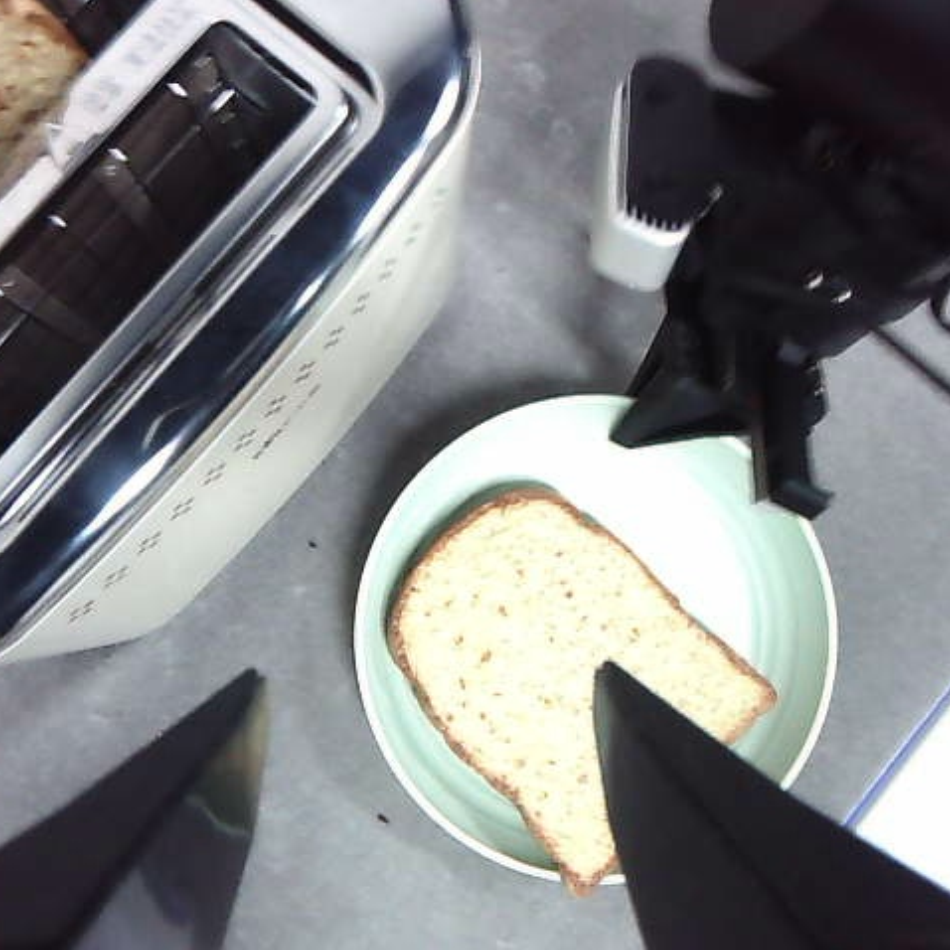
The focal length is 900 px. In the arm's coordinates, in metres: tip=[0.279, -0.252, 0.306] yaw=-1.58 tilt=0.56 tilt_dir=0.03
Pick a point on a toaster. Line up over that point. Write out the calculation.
Toaster: pixel (56, 424)
Going straight down, the gripper lands at: (452, 669)
Gap right in the image ≈ -0.099 m
Gap up in the image ≈ 0.063 m
Image right, in the arm's axes = (cos(yaw), sin(yaw)) = (cos(-1.58), sin(-1.58)) = (-0.009, -1.000)
Image up, in the arm's axes = (-sin(yaw), cos(yaw)) = (1.000, -0.009)
Move = gap right × image right + gap up × image up = -0.099 × (-0.009, -1.000) + 0.063 × (1.000, -0.009) = (0.064, 0.098) m
Goal = tip + move = (0.279, -0.252) + (0.064, 0.098) = (0.343, -0.154) m
Distance to move = √(0.064² + 0.098²) = 0.117 m
Lined up before the move (within 0.02 m)? 0.117 ≥ 0.02, so no
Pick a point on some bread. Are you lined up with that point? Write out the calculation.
Bread: pixel (525, 597)
Going straight down, the gripper lands at: (452, 669)
Gap right in the image ≈ 0.031 m
Gap up in the image ≈ 0.029 m
Image right, in the arm's axes = (cos(yaw), sin(yaw)) = (cos(-1.58), sin(-1.58)) = (-0.009, -1.000)
Image up, in the arm's axes = (-sin(yaw), cos(yaw)) = (1.000, -0.009)
Move = gap right × image right + gap up × image up = 0.031 × (-0.009, -1.000) + 0.029 × (1.000, -0.009) = (0.029, -0.031) m
Goal = tip + move = (0.279, -0.252) + (0.029, -0.031) = (0.308, -0.283) m
Distance to move = √(0.029² + (-0.031)²) = 0.042 m
Lined up (within 0.02 m)? 0.042 ≥ 0.02, so no
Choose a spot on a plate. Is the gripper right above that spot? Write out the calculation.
Plate: pixel (742, 561)
Going straight down, the gripper lands at: (452, 669)
Gap right in the image ≈ 0.129 m
Gap up in the image ≈ 0.046 m
Image right, in the arm's axes = (cos(yaw), sin(yaw)) = (cos(-1.58), sin(-1.58)) = (-0.009, -1.000)
Image up, in the arm's axes = (-sin(yaw), cos(yaw)) = (1.000, -0.009)
Move = gap right × image right + gap up × image up = 0.129 × (-0.009, -1.000) + 0.046 × (1.000, -0.009) = (0.045, -0.129) m
Goal = tip + move = (0.279, -0.252) + (0.045, -0.129) = (0.324, -0.381) m
Distance to move = √(0.045² + (-0.129)²) = 0.137 m
Lined up (within 0.02 m)? 0.137 ≥ 0.02, so no
